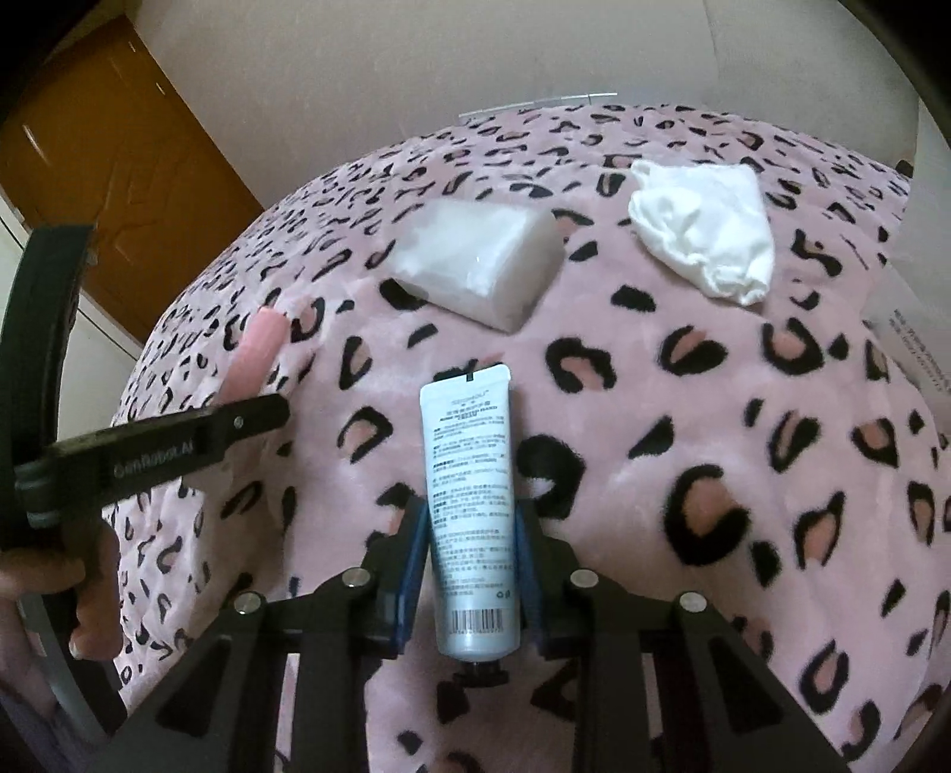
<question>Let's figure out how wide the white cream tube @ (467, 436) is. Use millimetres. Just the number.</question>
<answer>25</answer>
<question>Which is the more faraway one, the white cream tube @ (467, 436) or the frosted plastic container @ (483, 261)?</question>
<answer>frosted plastic container</answer>
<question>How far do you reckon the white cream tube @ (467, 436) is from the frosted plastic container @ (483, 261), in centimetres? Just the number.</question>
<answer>8.7</answer>
